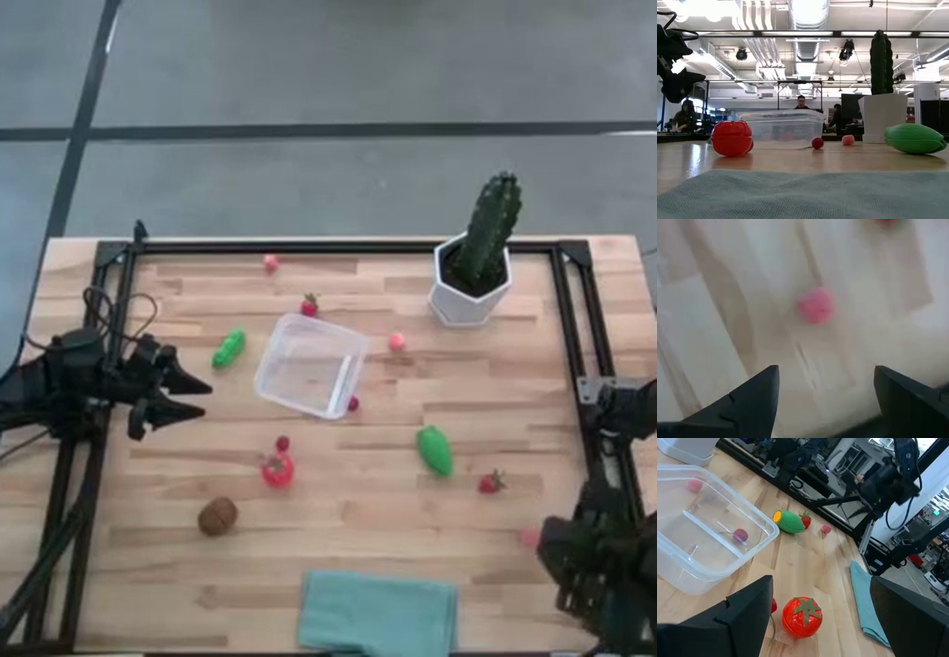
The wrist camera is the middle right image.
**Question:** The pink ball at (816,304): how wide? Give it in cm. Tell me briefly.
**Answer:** The width of the pink ball at (816,304) is 3.1 cm.

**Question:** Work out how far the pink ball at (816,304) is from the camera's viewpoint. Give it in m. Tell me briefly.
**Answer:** From where the picture was taken, the pink ball at (816,304) is about 0.180 m away.

